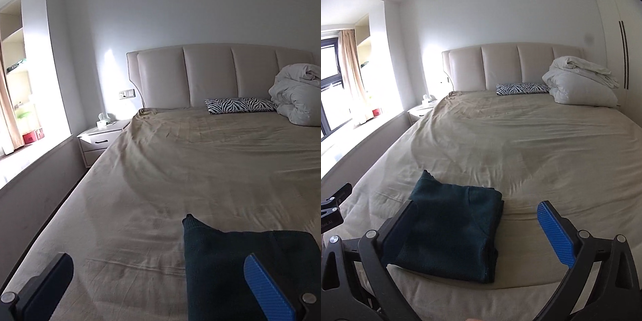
farther from camera: the beige bed sheet near 225,169 or the dark teal knitted garment near 225,283? the beige bed sheet
Depth of the zebra-print pillow near 241,105 from the viewer? (in m) 1.54 m
Tell me the distance from the viewpoint to the nightstand near 100,140. (in m) 1.84 m
How far does the camera sit from the spot at 77,81? (in m) 2.12 m
So how far away from us is the spot at 133,64 in this picture? (in m) 1.94 m
